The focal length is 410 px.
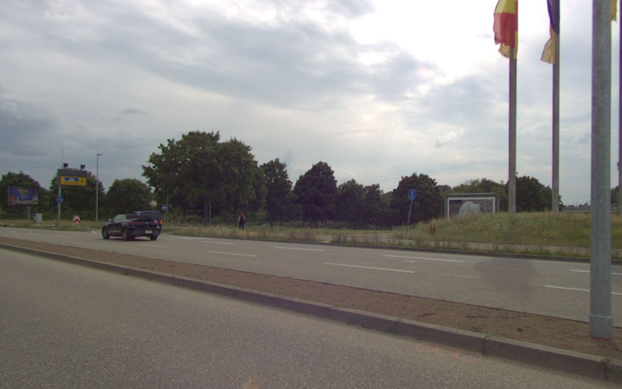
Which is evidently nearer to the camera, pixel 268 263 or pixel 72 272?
pixel 72 272

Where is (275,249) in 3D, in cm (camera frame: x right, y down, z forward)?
(-165, 253, 1928)

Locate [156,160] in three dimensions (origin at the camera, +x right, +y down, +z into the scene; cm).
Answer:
(-1867, -400, 5030)

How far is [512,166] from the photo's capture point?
28110 millimetres

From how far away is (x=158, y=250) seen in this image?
18.4 m

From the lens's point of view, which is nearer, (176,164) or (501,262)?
(501,262)

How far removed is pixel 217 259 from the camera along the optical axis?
14.0 m

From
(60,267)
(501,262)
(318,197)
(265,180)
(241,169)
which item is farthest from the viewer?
(318,197)

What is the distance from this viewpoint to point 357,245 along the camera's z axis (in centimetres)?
2025

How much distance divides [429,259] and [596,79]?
36.9 feet

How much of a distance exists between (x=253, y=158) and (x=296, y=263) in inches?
1785

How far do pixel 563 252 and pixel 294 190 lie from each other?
6669 centimetres

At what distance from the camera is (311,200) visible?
7742 cm

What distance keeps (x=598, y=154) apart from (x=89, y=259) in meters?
12.5

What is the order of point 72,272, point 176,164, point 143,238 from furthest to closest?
point 176,164, point 143,238, point 72,272

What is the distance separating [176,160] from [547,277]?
48.7 meters

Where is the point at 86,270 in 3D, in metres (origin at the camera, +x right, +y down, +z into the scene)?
(-5.71, 1.89, 10.61)

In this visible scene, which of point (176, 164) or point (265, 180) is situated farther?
point (265, 180)

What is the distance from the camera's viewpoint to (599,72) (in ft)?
12.9

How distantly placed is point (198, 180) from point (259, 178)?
13087mm

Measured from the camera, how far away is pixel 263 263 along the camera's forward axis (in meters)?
12.5

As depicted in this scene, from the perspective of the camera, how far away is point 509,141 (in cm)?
2822

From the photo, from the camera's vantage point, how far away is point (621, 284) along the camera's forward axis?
8.68m
